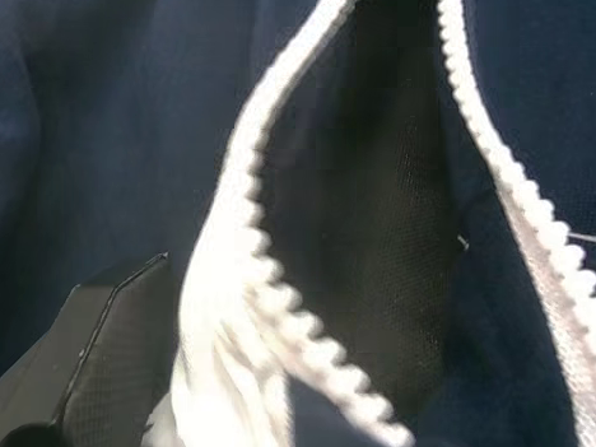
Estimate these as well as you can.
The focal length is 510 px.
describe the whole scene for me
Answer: Dark navy fabric fills most of the view, with two white strips with bumpy edges running down it and a darker gap between them. The left strip bunches into folds near the bottom. A dark grey piece, likely part of the gripper, shows at the lower left.
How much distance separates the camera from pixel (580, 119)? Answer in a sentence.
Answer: The camera sees pixel (580, 119) at a depth of 9.9 cm.
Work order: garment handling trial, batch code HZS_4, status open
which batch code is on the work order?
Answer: The batch code is HZS_4.
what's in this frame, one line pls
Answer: A close-up of dark navy fabric with two white, bumpy-edged strips that look like the sides of an open zipper.
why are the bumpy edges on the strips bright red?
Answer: They aren't red, the bumpy edges are white.
